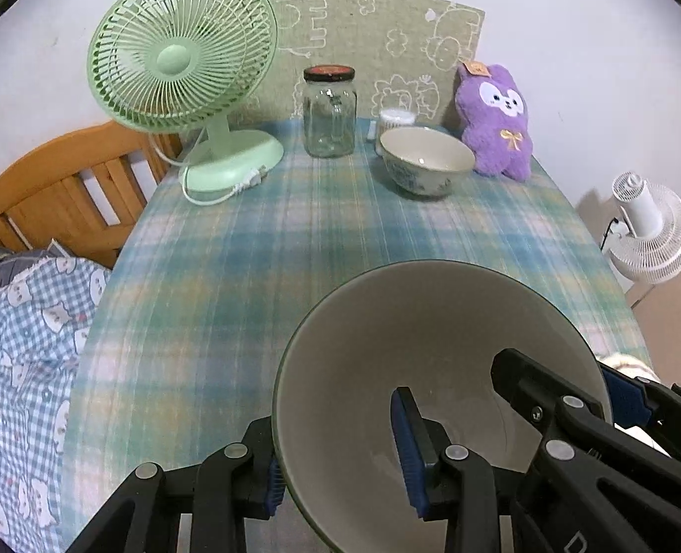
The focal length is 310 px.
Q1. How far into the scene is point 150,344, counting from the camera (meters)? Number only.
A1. 0.250

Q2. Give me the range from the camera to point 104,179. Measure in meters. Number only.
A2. 0.519

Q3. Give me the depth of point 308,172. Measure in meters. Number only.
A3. 0.422

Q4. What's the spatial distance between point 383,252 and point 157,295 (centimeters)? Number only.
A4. 25.0

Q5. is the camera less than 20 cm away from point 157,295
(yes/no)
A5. No

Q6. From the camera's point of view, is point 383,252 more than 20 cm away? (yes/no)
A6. Yes

